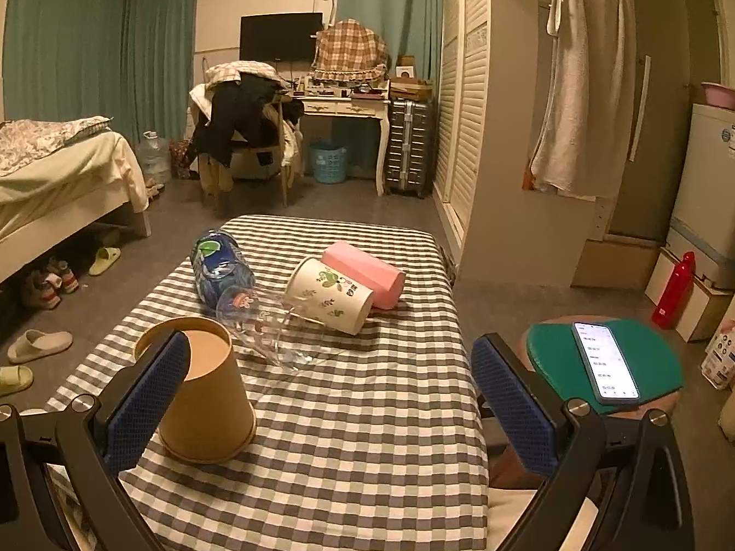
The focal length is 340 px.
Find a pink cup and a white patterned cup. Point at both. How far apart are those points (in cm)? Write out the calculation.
Pink cup: at (366, 273), depth ≈ 37.9 cm
White patterned cup: at (333, 297), depth ≈ 33.3 cm
Gap in the image plane ≈ 4.2 cm
Depth gap = 37.9 - 33.3 = 4.6 cm
Straight-line distance = √(gap in the image plane² + depth gap²) = √(4.2² + 4.6²) = 6.2 cm
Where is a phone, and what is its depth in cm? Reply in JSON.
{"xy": [604, 360], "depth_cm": 32.0}
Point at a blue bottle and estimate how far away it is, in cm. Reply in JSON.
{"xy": [221, 265], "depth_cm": 36.0}
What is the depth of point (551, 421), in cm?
5.7
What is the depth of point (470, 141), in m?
1.501
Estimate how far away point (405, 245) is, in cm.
56.0
